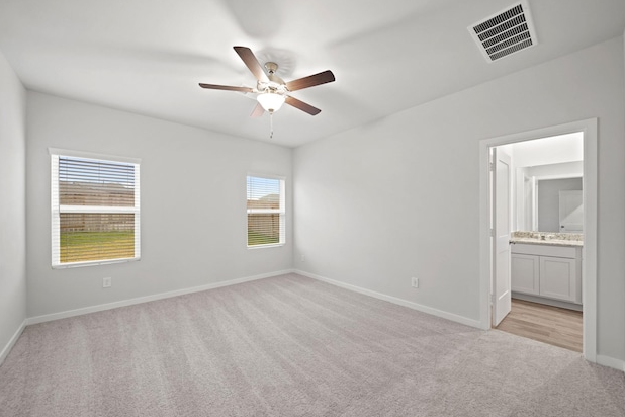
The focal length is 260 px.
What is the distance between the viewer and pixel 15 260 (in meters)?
2.64

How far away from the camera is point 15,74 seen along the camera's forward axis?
267 cm

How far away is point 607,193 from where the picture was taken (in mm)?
2168

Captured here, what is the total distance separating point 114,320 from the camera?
10.2 ft

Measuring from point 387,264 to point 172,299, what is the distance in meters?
3.21

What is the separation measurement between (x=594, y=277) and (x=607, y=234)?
378 millimetres

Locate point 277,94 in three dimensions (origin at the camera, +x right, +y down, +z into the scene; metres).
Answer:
(-0.33, -1.07, 2.49)

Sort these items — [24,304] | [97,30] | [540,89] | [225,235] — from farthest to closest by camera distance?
[225,235]
[24,304]
[540,89]
[97,30]

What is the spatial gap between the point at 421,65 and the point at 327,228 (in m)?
2.99

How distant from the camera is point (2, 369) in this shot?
7.02ft

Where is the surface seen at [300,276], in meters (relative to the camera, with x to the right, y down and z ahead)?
(-0.24, 1.36, 5.21)

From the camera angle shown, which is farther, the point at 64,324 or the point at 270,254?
the point at 270,254

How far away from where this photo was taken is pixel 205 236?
4.38 m

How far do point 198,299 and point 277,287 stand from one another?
122cm

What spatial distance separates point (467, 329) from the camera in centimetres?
285

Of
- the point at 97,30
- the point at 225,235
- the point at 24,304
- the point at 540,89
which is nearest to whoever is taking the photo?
the point at 97,30

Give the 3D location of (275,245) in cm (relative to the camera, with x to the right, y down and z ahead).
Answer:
(-76, 75, 534)

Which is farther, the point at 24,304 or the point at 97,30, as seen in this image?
the point at 24,304

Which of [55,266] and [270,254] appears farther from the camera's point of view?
[270,254]

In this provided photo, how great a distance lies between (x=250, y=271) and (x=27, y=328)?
2.83m

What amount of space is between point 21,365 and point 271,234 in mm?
3649

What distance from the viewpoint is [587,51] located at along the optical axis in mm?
2259

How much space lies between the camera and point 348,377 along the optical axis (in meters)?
2.04
